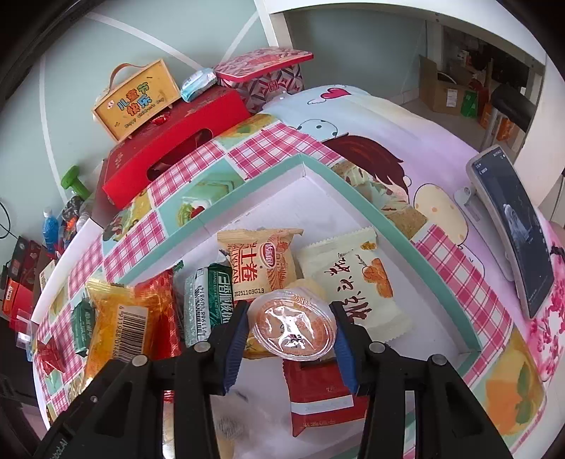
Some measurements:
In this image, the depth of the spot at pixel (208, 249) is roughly 0.21 m.
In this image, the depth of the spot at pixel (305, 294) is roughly 0.10 m.
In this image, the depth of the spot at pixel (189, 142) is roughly 0.36 m.
